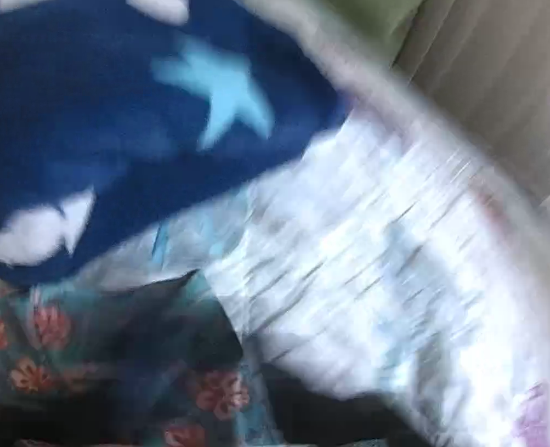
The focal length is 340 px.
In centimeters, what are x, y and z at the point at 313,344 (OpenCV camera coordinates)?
(2.0, 5.8, 15.5)

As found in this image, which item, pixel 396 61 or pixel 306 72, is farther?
pixel 396 61

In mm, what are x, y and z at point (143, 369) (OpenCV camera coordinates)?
(-49, 58, 115)

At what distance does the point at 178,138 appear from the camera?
12.1cm

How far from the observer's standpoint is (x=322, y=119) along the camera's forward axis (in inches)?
6.92

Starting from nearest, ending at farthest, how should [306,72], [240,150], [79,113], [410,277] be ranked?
[79,113] < [240,150] < [306,72] < [410,277]

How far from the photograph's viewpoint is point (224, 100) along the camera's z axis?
12.7cm

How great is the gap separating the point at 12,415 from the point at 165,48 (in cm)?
16.8

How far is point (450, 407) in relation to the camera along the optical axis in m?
0.157

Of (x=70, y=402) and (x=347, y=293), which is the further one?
(x=347, y=293)

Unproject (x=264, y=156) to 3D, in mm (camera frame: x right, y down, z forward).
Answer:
(-6, -38, 188)

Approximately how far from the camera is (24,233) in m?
0.089

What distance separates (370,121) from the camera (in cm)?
34.1

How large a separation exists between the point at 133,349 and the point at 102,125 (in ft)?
0.286

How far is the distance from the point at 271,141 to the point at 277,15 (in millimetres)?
383

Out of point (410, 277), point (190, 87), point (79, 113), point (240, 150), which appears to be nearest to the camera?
point (79, 113)

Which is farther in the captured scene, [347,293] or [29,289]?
[347,293]

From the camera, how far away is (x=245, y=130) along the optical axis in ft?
0.469

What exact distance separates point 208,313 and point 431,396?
0.444ft

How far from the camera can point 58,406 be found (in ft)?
0.333

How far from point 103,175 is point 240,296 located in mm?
84

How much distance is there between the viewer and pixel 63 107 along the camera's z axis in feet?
0.293

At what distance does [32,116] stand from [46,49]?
1.22 inches
